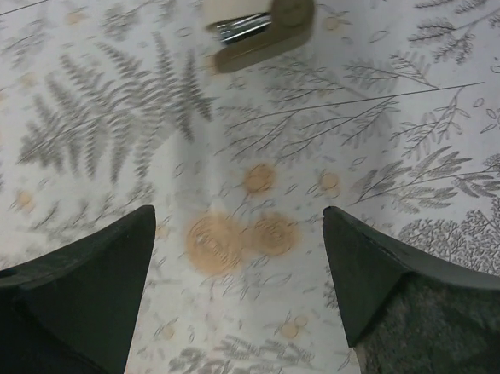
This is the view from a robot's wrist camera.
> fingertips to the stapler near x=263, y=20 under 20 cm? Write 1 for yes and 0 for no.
1
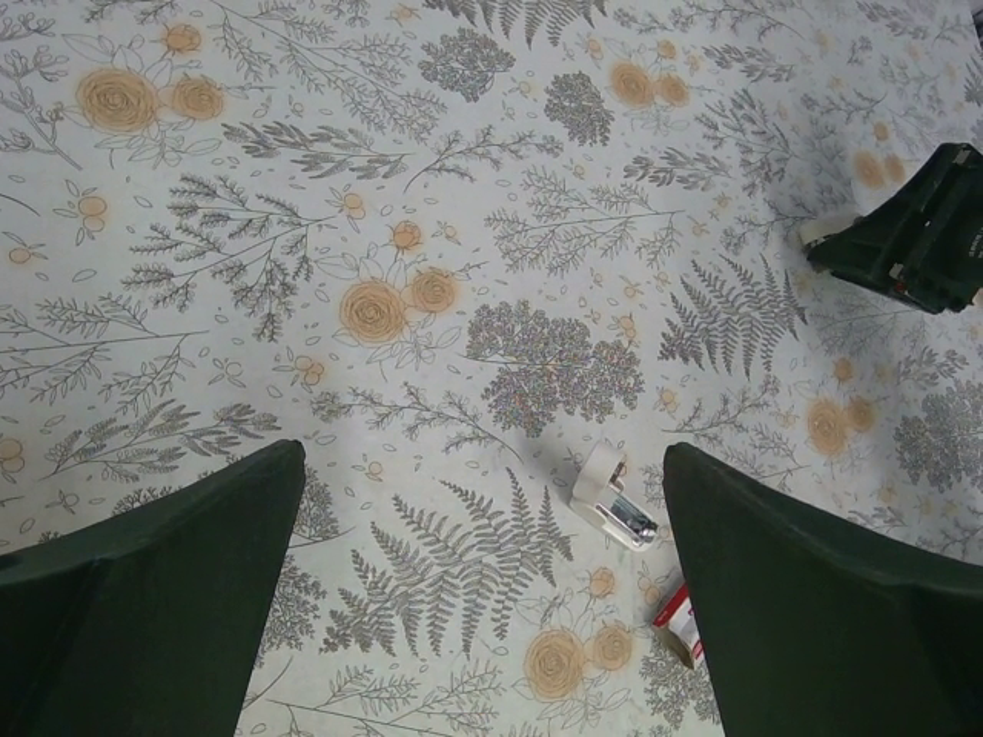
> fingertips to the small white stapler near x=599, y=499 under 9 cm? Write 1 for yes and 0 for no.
0
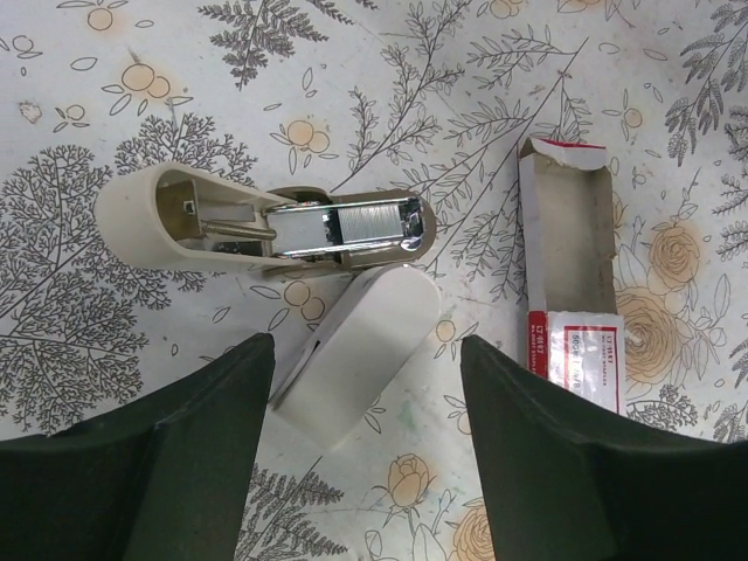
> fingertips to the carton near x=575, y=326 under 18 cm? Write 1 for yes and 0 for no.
1
